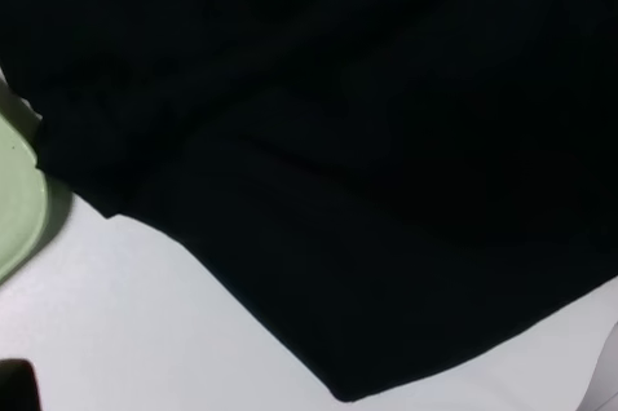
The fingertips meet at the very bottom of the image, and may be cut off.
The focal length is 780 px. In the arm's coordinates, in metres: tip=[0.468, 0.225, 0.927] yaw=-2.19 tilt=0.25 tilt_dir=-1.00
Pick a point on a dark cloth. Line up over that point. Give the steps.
Dark cloth: pixel (411, 144)
Spot straight below the gripper: (289, 208)
Gap right in the picture ≈ 0.051 m
Gap up in the picture ≈ 0.025 m
Picture right, in the arm's axes = (cos(yaw), sin(yaw)) = (cos(-2.19), sin(-2.19)) = (-0.580, -0.814)
Picture up, in the arm's axes = (-sin(yaw), cos(yaw)) = (0.814, -0.580)
Move = gap right × picture right + gap up × picture up = 0.051 × (-0.580, -0.814) + 0.025 × (0.814, -0.580) = (-0.009, -0.056) m
New position = tip + move = (0.468, 0.225) + (-0.009, -0.056) = (0.459, 0.169) m
Length of the move = √((-0.009)² + (-0.056)²) = 0.057 m
Lined up to begin with (within 0.02 m)? 0.057 ≥ 0.02, so no
